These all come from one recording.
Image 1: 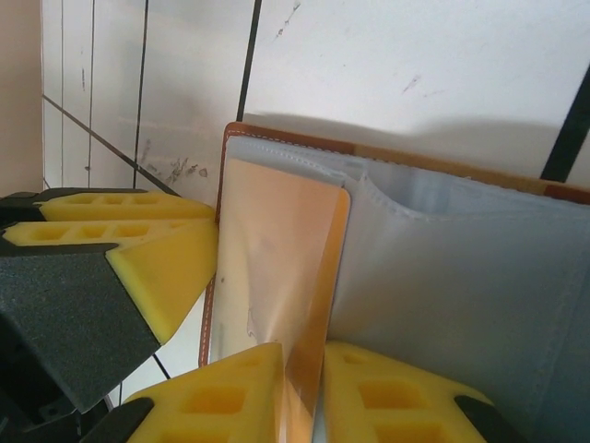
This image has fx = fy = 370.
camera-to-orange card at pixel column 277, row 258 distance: 0.10 m
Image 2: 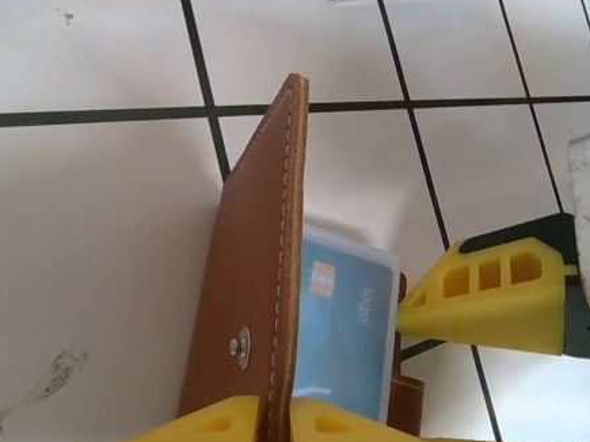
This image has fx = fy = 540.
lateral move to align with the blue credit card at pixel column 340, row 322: Right 0.02 m
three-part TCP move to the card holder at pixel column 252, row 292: Left 0.00 m; up 0.01 m; forward 0.02 m
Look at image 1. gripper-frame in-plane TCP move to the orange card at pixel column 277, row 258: Left 0.01 m; up 0.02 m
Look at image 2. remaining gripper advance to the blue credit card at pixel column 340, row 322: 0.07 m
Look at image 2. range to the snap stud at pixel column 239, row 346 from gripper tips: 0.02 m
